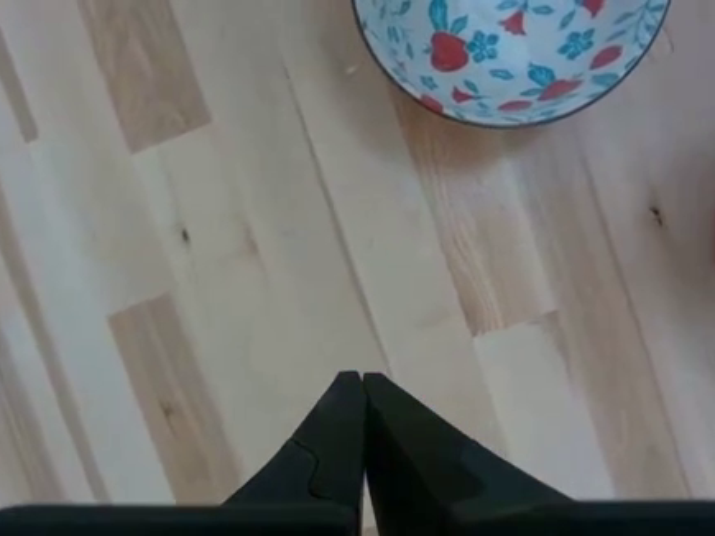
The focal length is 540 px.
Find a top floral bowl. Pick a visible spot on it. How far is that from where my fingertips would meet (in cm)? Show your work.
Where the fingertips would meet: at (363, 392), depth: about 10.9 cm
Top floral bowl: at (502, 63), depth: about 24.9 cm
Ahead = object depth - fingertip depth = 24.9 - 10.9 = 14.0 cm
Right of the fingertips: about 7.9 cm
Down from the fingertips: about -13.0 cm
Distance = sqrt(ahead^2 + right^2 + down^2) = sqrt(14.0^2 + 7.9^2 + (-13.0)^2) = 20.7 cm
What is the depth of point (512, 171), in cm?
26.0
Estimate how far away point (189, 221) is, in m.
0.276
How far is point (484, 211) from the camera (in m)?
0.263
